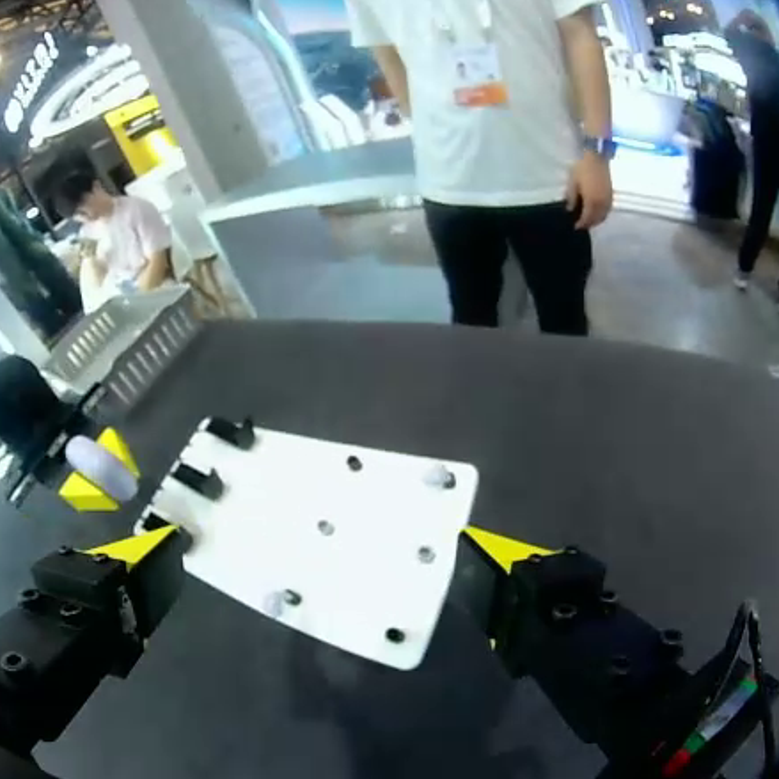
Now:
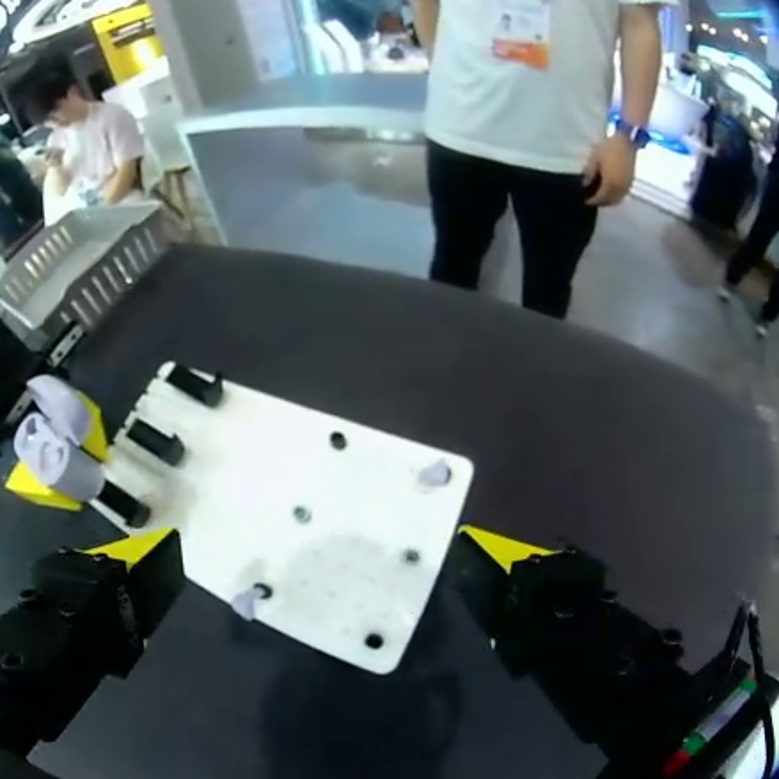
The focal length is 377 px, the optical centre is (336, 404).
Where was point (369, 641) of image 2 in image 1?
[390, 635]
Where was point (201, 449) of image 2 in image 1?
[236, 483]
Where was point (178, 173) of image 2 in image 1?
[207, 261]
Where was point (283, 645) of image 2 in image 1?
[311, 647]
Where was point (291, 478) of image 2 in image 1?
[315, 498]
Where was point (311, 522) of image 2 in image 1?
[333, 534]
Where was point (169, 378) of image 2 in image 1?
[207, 429]
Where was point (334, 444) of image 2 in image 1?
[351, 467]
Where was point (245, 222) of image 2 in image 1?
[276, 303]
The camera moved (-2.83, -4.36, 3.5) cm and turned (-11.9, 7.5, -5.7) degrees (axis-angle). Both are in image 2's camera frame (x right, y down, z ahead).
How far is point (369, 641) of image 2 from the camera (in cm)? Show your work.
Match in image 1: (390, 635)
Lens distortion: too large to triangulate
Estimated depth: about 19.9 cm
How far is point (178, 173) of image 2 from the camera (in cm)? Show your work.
Match in image 1: (207, 261)
Lens distortion: too large to triangulate
Estimated depth: about 174.6 cm
